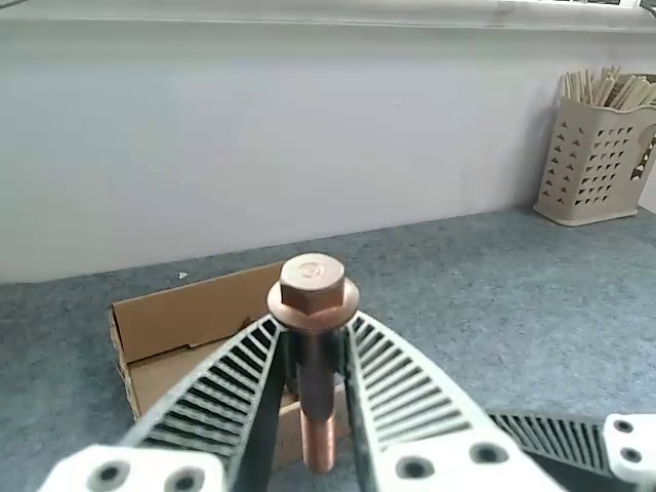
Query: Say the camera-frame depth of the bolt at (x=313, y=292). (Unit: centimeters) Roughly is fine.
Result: approx. 11cm
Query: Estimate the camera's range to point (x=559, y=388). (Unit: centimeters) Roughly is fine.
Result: approx. 37cm
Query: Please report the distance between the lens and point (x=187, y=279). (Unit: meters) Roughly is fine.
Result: approx. 0.48m
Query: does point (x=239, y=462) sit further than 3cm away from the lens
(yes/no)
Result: yes
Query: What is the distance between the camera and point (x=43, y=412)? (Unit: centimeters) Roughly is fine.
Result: approx. 33cm
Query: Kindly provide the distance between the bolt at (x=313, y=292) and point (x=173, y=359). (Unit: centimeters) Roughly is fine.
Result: approx. 30cm
